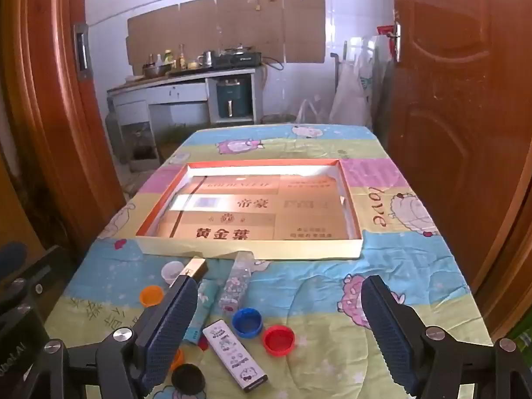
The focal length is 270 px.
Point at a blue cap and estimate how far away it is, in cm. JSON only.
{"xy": [246, 321], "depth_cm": 25.4}
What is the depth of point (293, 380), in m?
0.20
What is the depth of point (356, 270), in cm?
30.9
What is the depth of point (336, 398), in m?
0.18
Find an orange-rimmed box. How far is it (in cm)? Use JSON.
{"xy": [275, 209], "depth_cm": 40.8}
